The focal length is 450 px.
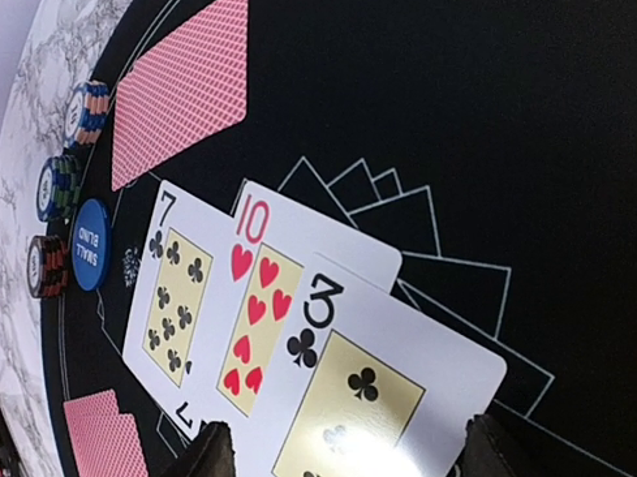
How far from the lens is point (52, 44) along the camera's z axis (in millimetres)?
349

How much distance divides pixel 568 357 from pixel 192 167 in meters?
0.144

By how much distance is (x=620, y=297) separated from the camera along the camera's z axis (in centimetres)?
7.8

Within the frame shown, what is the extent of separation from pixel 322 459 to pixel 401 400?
0.034 meters

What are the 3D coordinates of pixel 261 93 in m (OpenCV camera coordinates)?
(-0.020, -0.050, 0.148)

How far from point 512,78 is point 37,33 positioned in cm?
52.2

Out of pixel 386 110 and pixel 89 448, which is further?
pixel 89 448

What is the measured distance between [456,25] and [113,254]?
18.3 centimetres

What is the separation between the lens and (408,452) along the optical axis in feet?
0.345

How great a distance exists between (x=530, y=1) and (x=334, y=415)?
0.122 metres

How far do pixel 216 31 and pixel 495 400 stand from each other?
0.165 metres

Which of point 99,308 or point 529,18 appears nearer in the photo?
point 529,18

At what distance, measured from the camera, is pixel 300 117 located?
136mm

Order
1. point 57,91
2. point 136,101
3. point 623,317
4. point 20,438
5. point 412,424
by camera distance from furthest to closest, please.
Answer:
1. point 20,438
2. point 57,91
3. point 136,101
4. point 412,424
5. point 623,317

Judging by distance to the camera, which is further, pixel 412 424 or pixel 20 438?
pixel 20 438

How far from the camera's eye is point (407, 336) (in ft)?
0.356

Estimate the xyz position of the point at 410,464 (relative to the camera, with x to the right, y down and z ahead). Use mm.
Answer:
(23, 59, 104)

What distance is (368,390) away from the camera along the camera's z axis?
4.49 inches

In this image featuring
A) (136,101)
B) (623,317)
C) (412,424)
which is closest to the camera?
(623,317)

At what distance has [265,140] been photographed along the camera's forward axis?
0.475ft

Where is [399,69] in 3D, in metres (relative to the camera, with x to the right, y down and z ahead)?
(0.022, -0.046, 0.115)

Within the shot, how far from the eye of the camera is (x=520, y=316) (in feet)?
0.300

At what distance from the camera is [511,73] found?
9.5 cm
